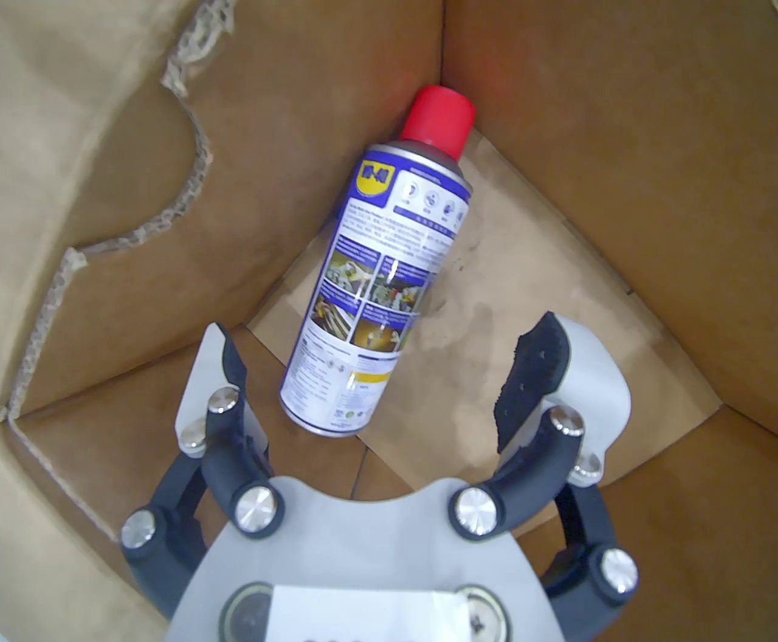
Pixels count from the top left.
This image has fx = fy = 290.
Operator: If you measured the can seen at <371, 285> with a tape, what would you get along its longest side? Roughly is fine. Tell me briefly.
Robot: My estimate is 20cm.
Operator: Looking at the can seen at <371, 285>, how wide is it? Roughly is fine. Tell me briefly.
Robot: I'd estimate 6cm.
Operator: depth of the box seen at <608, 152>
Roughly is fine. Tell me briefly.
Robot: That's 10cm.
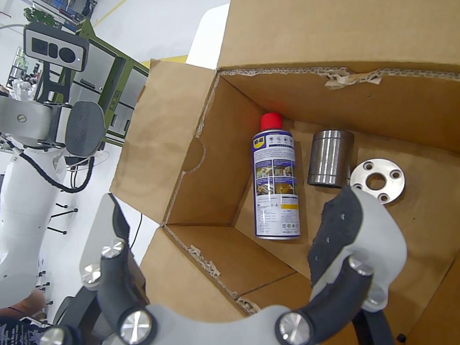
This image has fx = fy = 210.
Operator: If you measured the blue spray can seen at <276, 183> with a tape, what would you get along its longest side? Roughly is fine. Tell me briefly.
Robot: My estimate is 19cm.
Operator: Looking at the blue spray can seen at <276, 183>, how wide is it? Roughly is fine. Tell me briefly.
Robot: I'd estimate 6cm.
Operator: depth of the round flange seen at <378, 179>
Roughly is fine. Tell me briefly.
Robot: That's 26cm.
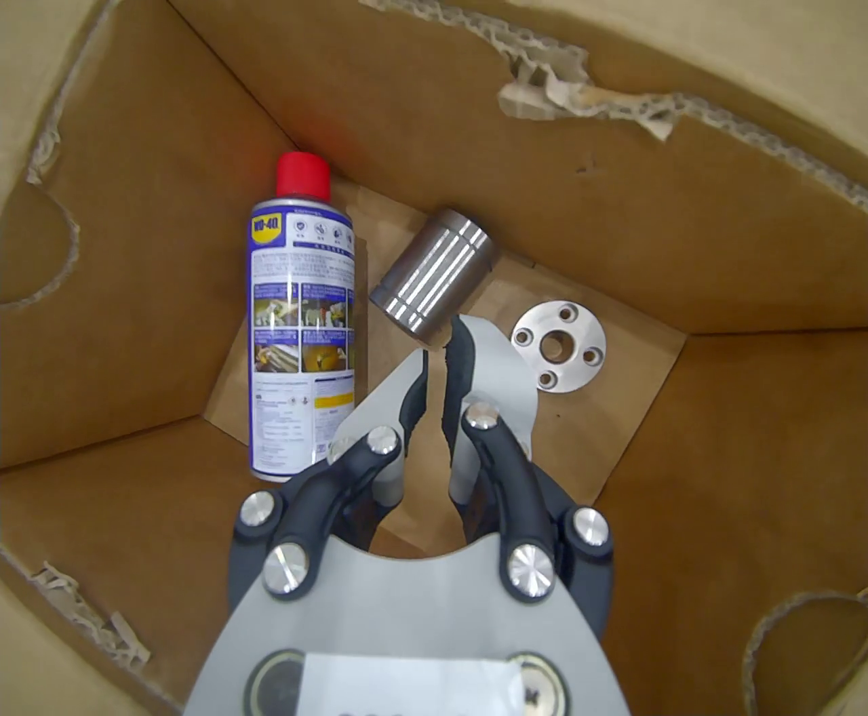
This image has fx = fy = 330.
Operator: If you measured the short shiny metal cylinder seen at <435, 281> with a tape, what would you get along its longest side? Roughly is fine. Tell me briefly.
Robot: My estimate is 7cm.
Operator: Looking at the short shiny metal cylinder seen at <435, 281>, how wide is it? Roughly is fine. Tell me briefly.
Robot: I'd estimate 5cm.
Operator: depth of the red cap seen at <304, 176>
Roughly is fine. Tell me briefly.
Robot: That's 19cm.
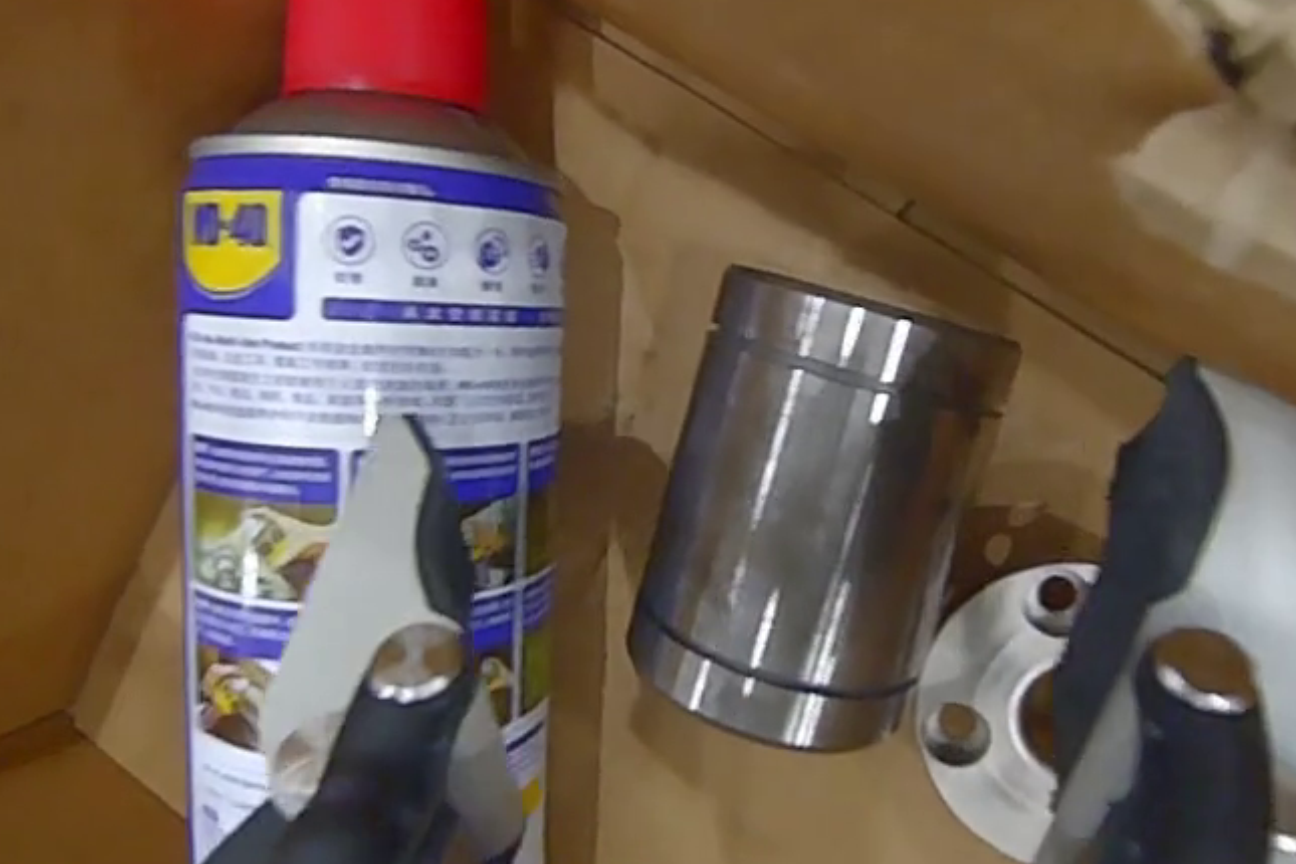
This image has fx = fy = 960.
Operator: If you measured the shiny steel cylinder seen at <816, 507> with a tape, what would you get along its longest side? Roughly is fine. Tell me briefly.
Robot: My estimate is 7cm.
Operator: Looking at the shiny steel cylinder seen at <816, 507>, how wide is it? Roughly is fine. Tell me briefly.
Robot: I'd estimate 5cm.
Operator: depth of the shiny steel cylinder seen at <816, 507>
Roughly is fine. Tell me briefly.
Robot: That's 14cm.
